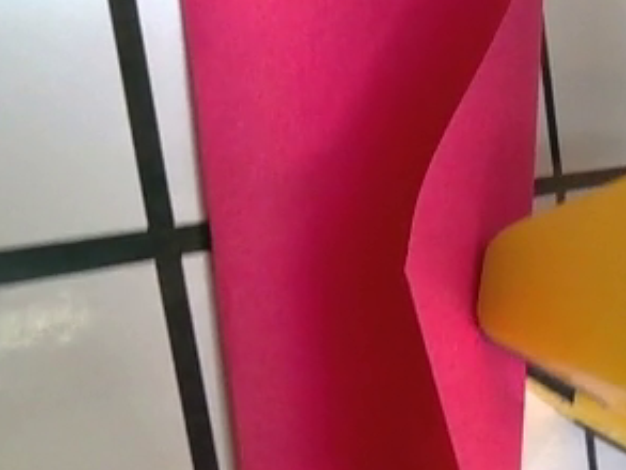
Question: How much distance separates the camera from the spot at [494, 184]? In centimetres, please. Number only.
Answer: 13.7

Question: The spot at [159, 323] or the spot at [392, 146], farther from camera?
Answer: spot at [392, 146]

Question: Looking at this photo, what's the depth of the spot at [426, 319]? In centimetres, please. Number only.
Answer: 11.9

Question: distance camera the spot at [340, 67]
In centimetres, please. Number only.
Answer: 13.2

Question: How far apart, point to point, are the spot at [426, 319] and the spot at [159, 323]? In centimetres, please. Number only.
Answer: 3.7

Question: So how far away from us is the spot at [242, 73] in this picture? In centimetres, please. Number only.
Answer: 11.8

